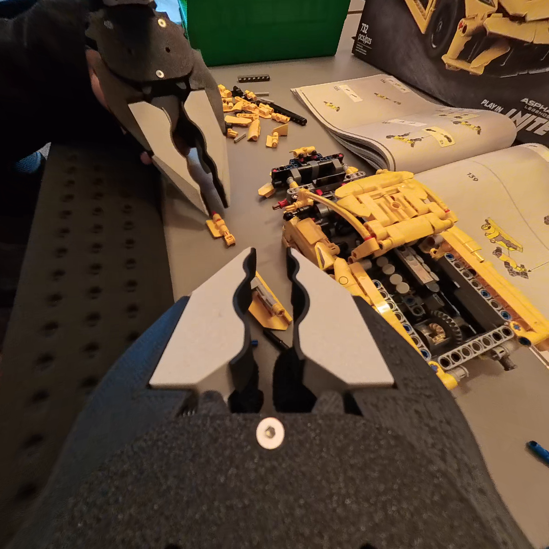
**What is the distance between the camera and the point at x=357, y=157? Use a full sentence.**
The point at x=357, y=157 lies at roughly 297 mm from the camera.

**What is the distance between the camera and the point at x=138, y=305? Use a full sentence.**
The point at x=138, y=305 lies at roughly 167 mm from the camera.

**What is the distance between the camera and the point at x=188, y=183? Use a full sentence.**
The point at x=188, y=183 lies at roughly 204 mm from the camera.

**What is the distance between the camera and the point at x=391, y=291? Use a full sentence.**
The point at x=391, y=291 lies at roughly 172 mm from the camera.

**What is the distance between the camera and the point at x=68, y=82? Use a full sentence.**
The point at x=68, y=82 lies at roughly 214 mm from the camera.

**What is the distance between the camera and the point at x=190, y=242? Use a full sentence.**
The point at x=190, y=242 lies at roughly 222 mm from the camera.

